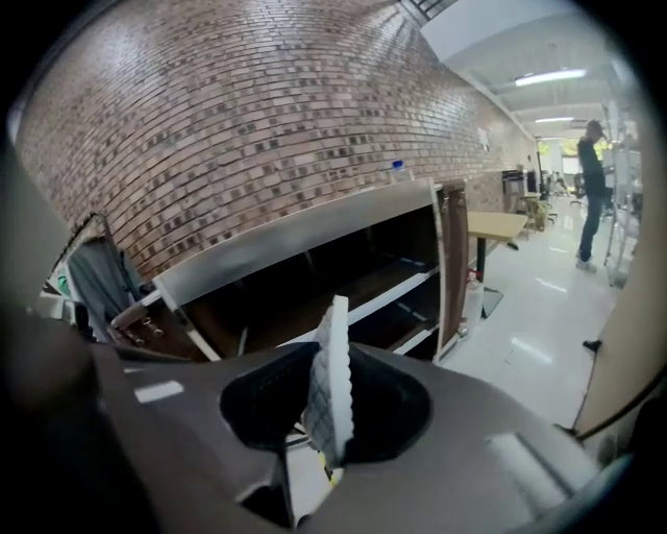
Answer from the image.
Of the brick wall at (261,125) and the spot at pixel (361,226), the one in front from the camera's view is the spot at pixel (361,226).
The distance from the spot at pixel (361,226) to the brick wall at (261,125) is 78.1 cm.
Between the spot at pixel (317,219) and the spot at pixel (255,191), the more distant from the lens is the spot at pixel (255,191).
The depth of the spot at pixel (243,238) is 27.2 cm.
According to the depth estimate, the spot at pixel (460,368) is 71.4 cm from the camera.
